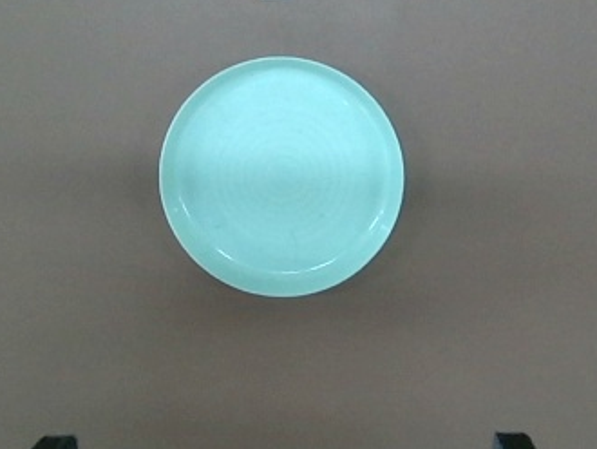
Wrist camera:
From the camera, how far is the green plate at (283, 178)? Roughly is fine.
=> It's about 54 centimeters away.
